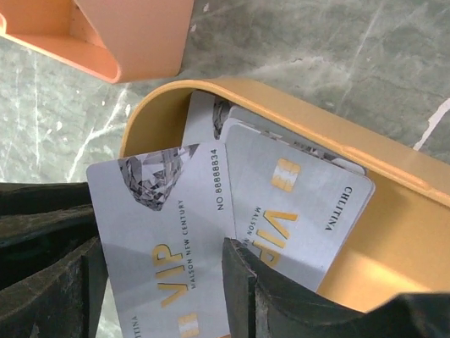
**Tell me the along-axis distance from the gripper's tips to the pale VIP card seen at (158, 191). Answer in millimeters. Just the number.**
9

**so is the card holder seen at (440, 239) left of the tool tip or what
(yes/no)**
No.

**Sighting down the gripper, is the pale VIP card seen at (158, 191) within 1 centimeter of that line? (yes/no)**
No.

